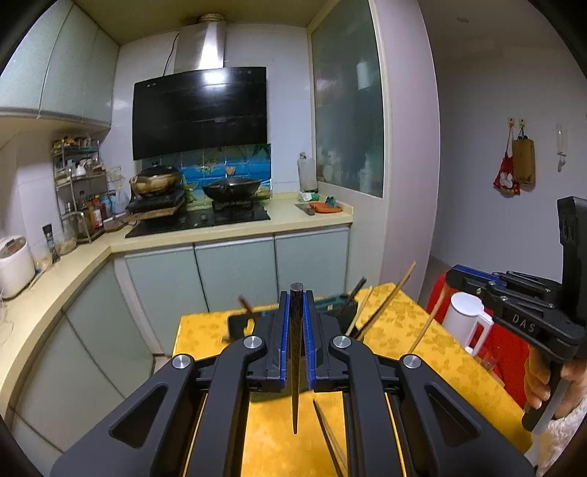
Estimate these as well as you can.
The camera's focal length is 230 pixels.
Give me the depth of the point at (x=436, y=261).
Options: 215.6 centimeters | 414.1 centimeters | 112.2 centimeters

215.6 centimeters

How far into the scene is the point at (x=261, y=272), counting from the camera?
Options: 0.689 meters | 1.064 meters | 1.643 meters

1.064 meters

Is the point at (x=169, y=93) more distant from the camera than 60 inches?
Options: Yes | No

No

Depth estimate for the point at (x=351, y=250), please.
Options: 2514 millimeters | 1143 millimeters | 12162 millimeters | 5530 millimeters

1143 millimeters

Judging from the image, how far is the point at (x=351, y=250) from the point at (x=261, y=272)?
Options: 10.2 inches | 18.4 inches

18.4 inches

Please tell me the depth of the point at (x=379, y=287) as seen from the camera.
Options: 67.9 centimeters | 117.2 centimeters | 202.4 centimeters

67.9 centimeters

